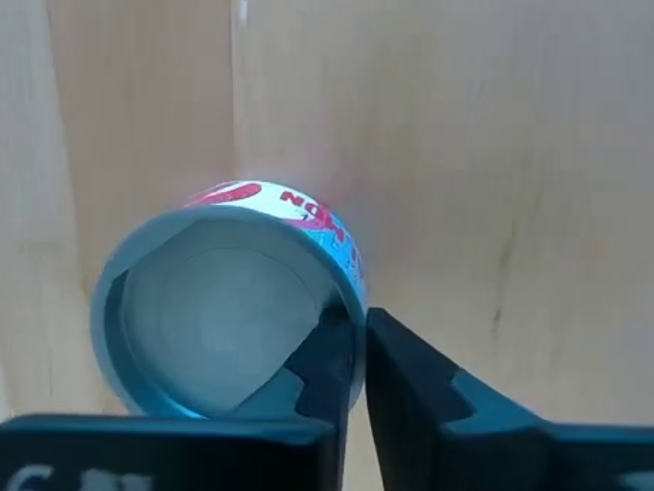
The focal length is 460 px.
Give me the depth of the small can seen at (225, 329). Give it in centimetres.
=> About 11.7 centimetres from the camera.
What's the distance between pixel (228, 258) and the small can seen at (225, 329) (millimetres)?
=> It comes to 20 millimetres.
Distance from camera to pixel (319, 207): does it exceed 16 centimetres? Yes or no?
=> No.
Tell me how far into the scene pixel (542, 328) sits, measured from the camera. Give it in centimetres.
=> Close to 13.0 centimetres.
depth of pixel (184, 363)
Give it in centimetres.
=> The depth is 12.0 centimetres.
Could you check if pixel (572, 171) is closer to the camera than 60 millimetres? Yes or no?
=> No.
